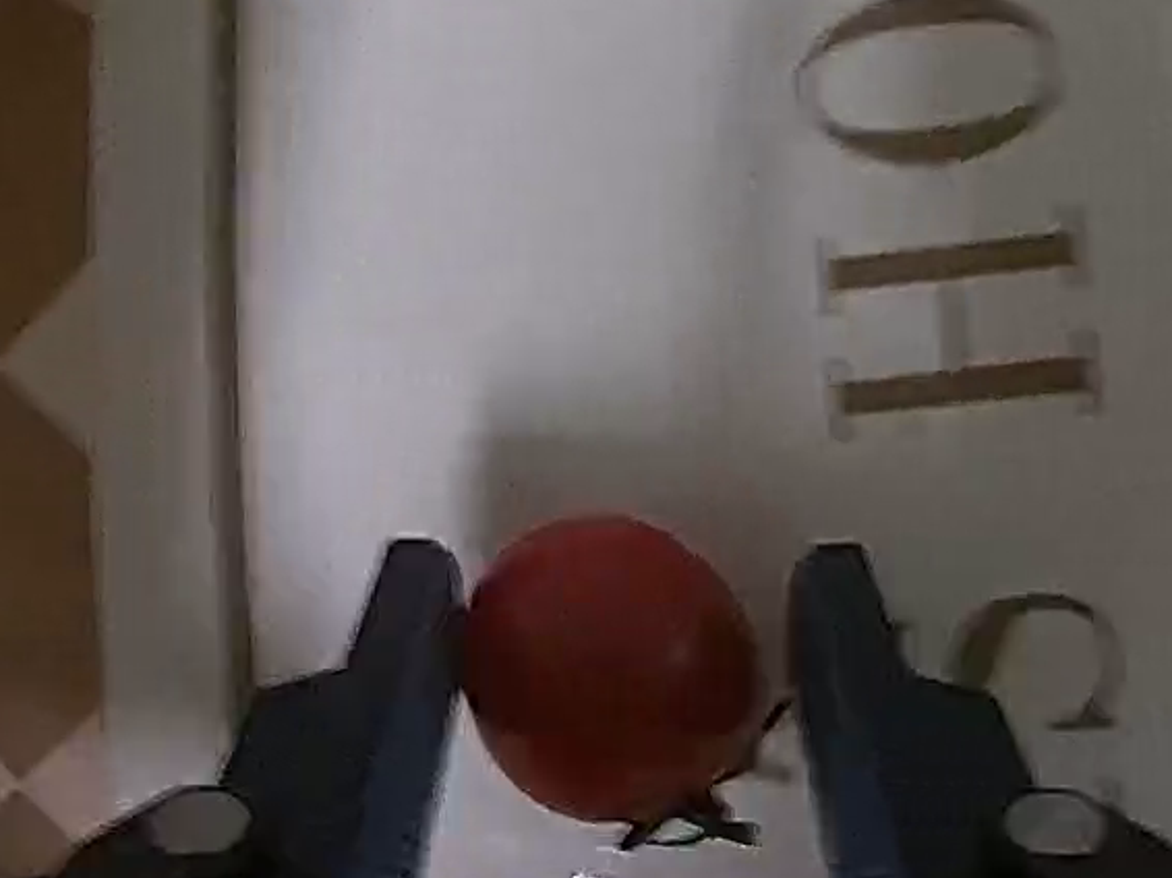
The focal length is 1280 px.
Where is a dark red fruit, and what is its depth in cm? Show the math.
Location: (611, 674)
Edge pixels: (496, 559), (719, 781)
Apparent size = √((719 - 496)² + (781 - 559)²) = 315 px
True size ≈ 3.0 cm
Distance from the camera = focal length × true size / apparent size = 1280 × 3.0 / 315 = 12.2 cm
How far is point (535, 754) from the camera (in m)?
0.113
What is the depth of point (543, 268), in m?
0.144
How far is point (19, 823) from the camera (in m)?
0.151
